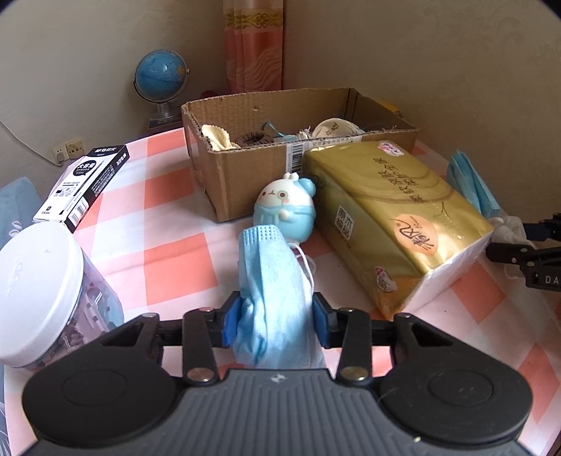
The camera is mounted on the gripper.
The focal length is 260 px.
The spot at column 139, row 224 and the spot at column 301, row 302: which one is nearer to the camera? the spot at column 301, row 302
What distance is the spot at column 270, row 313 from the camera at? 11.8 cm
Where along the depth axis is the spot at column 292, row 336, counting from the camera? 11.6 cm
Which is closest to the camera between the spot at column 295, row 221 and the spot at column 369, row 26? the spot at column 295, row 221
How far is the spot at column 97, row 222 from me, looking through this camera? 22.6 cm
